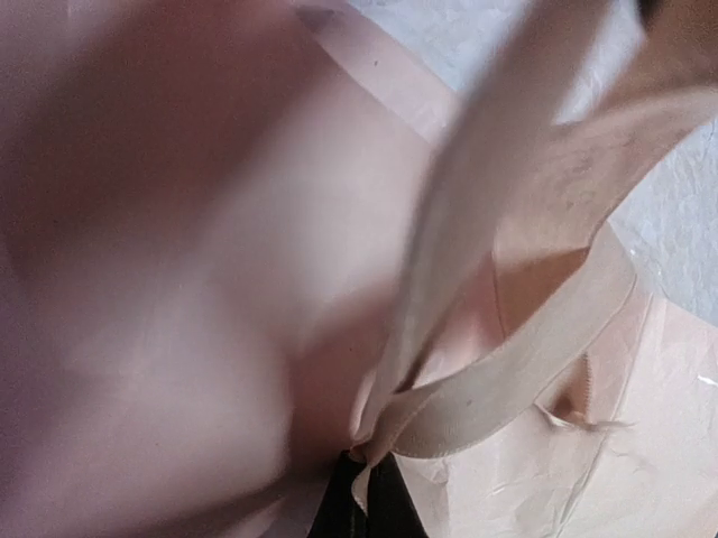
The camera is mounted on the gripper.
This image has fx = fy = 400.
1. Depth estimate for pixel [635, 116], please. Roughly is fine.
7 inches
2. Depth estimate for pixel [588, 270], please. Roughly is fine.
6 inches
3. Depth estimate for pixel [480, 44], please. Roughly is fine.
6 inches
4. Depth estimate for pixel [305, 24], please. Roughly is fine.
5 inches
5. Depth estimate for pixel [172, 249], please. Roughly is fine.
4 inches
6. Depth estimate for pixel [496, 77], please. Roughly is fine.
6 inches
